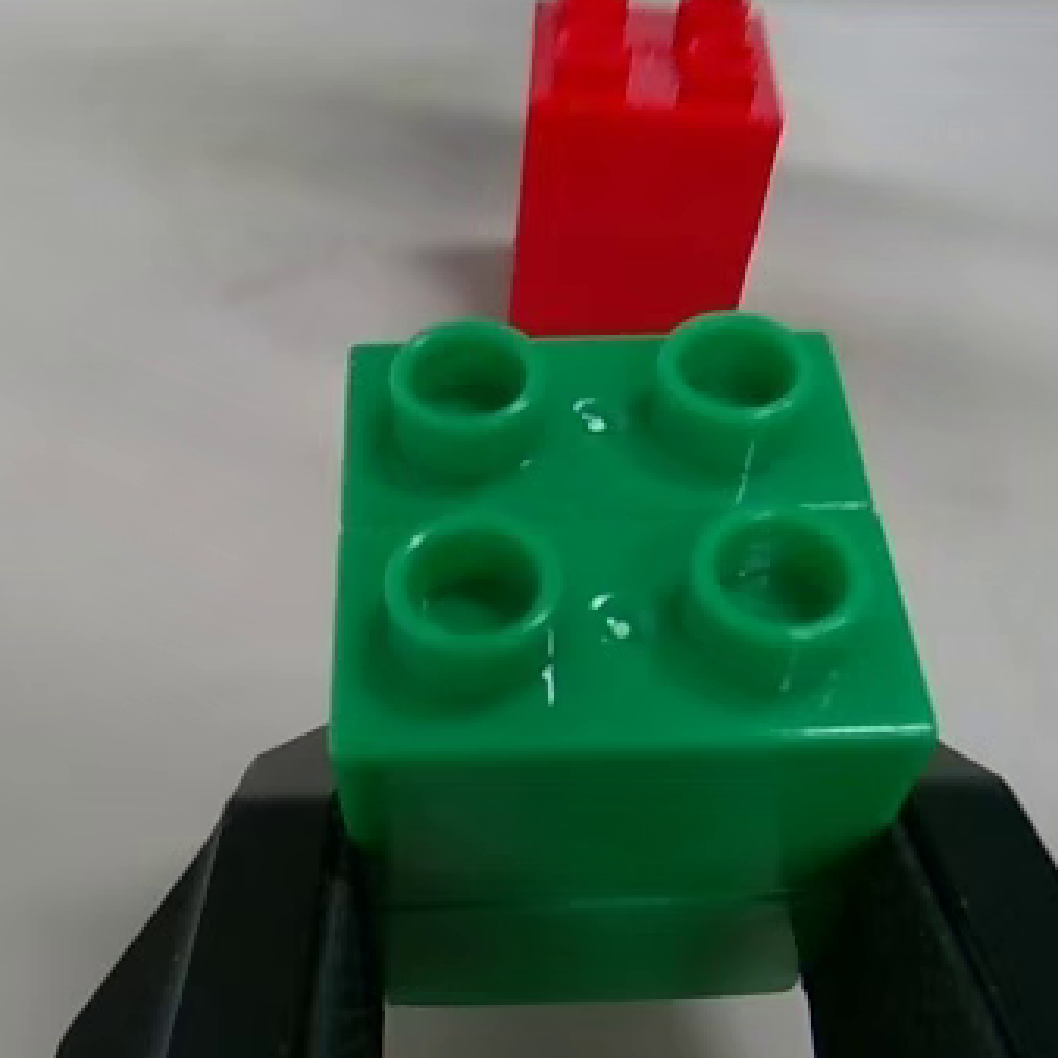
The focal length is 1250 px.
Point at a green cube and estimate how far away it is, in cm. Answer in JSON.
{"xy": [627, 687], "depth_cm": 7.1}
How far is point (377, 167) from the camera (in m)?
0.191
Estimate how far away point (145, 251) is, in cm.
17.4
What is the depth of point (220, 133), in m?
0.195
